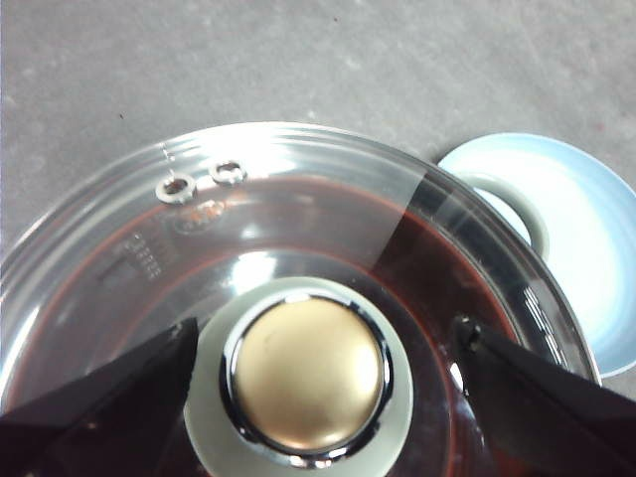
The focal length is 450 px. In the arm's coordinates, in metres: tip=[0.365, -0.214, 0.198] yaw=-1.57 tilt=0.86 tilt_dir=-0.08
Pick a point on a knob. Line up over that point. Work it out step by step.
Knob: pixel (310, 373)
Spot straight below the gripper: (325, 330)
Error right in the picture ≈ -0.004 m
Error up in the picture ≈ -0.015 m
Picture right, in the arm's axes = (cos(yaw), sin(yaw)) = (cos(-1.57), sin(-1.57)) = (0.001, -1.000)
Picture up, in the arm's axes = (-sin(yaw), cos(yaw)) = (1.000, 0.001)
Move = error right × picture right + error up × picture up = -0.004 × (0.001, -1.000) + (-0.015) × (1.000, 0.001) = (-0.015, 0.004) m
New position = tip + move = (0.365, -0.214) + (-0.015, 0.004) = (0.350, -0.210) m
Length of the move = √((-0.015)² + 0.004²) = 0.016 m
Lined up before moving (within 0.02 m)? 0.016 < 0.02, so yes
